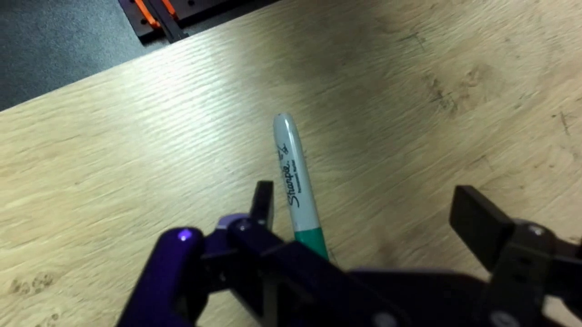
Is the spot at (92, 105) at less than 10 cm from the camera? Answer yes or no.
no
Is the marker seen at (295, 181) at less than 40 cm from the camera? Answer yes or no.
yes
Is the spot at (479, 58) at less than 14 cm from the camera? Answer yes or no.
no
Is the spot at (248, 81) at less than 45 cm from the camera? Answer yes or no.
yes
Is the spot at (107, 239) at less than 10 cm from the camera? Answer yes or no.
no
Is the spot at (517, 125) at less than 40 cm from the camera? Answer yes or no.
yes
